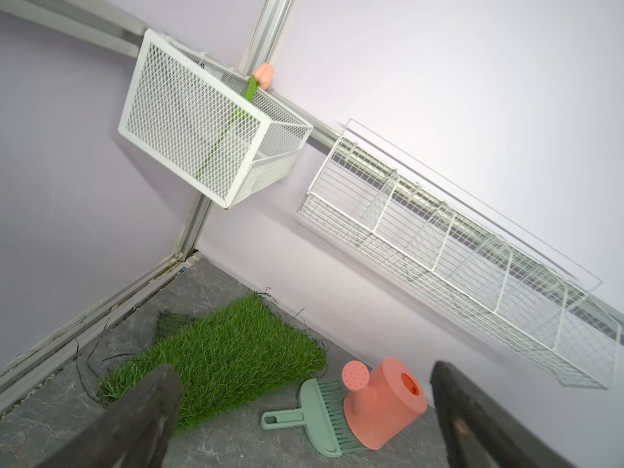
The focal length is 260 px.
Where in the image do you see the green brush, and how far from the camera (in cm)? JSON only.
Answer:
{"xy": [316, 421], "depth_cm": 45.4}

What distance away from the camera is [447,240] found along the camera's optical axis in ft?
1.89

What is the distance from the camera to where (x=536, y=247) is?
549 millimetres

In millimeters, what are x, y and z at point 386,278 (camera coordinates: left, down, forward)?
(-173, 97, 629)

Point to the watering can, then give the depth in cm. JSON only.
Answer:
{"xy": [383, 405], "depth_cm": 45.2}

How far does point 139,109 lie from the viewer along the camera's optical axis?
10.71 inches

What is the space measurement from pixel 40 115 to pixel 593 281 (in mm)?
896

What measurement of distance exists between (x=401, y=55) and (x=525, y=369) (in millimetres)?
711

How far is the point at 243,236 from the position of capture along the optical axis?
0.65 metres

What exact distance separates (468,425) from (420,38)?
0.57 m

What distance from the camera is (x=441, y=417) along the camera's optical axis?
0.08 m

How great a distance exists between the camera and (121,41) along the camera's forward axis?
0.775ft

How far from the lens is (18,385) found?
298 millimetres

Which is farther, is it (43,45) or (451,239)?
(451,239)

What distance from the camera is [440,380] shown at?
0.09 meters

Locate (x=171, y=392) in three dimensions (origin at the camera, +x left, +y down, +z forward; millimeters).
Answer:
(51, 54, 93)

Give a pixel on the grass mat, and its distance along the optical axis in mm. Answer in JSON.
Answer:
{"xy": [229, 357], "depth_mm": 411}

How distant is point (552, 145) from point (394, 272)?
0.36m

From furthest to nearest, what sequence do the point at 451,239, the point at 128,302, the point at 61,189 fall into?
the point at 451,239 > the point at 128,302 > the point at 61,189

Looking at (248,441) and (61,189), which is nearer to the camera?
(61,189)
